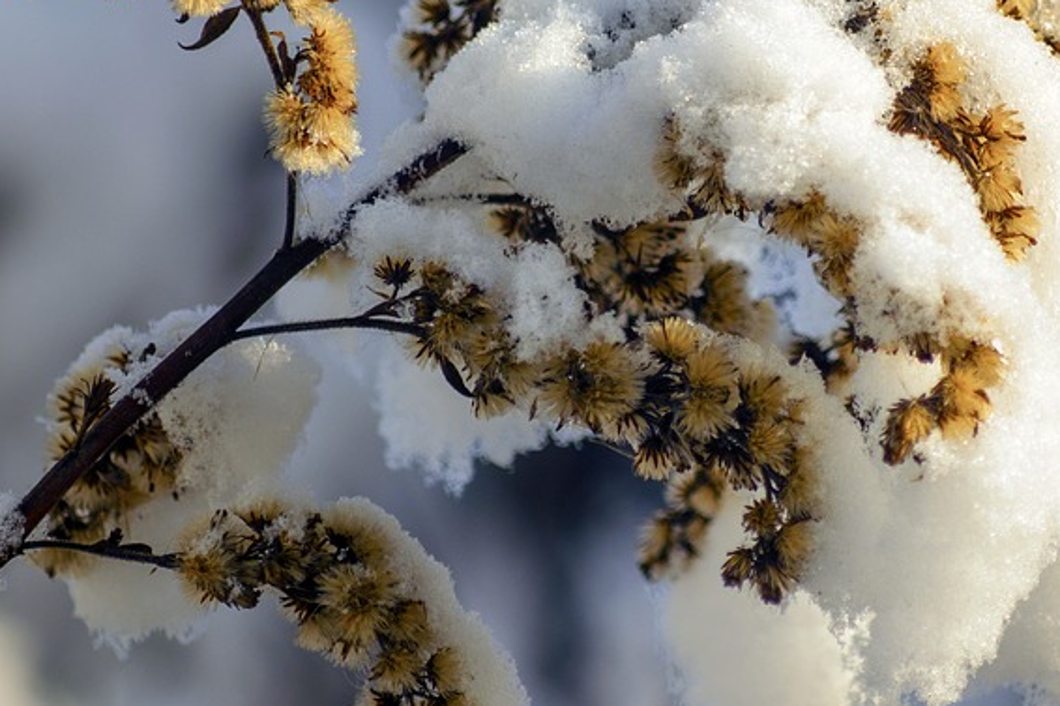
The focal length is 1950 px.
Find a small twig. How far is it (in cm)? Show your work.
Location: (336, 323)
Edge pixels: (235, 334), (418, 323)
Apparent size = √((418 − 235)² + (334 − 323)²) = 183 px
True size ≈ 1.8 cm
Distance = focal length × true size / apparent size = 1950 × 1.8 / 183 = 19.2 cm
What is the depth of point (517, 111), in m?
0.185
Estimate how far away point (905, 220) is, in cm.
17.5
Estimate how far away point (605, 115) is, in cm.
18.3
